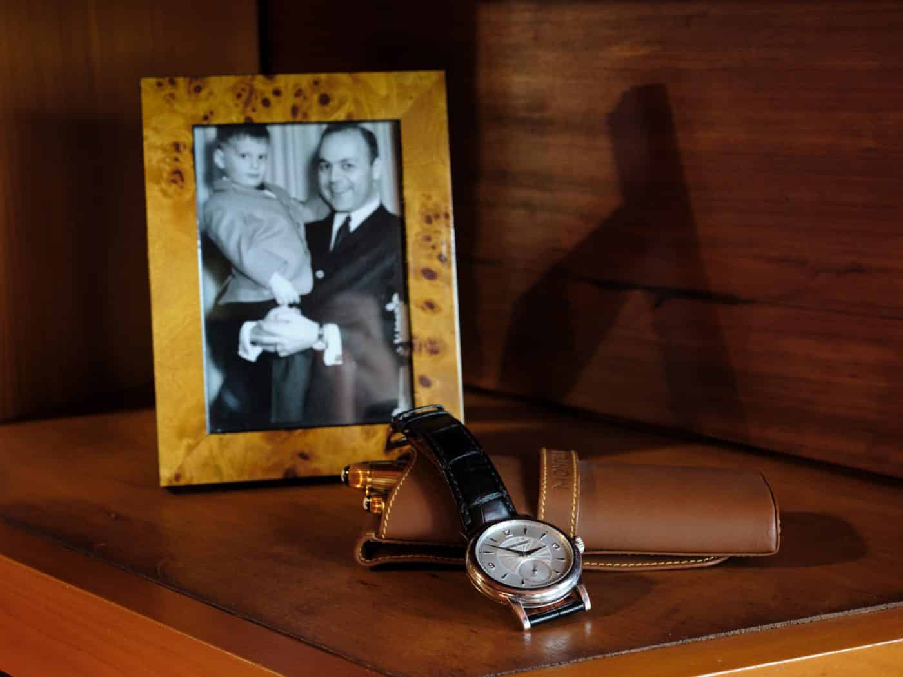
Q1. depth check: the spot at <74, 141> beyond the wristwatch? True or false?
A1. True.

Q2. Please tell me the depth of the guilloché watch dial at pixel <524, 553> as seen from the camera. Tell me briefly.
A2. Close to 574 millimetres.

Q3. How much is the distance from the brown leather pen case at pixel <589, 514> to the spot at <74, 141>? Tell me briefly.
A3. About 370 millimetres.

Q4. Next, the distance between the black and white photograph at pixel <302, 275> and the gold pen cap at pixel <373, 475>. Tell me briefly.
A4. About 127 millimetres, straight-line.

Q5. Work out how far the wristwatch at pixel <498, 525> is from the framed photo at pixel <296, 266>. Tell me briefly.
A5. Straight line: 184 millimetres.

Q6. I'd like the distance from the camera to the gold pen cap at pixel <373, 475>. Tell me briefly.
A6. 620 millimetres or so.

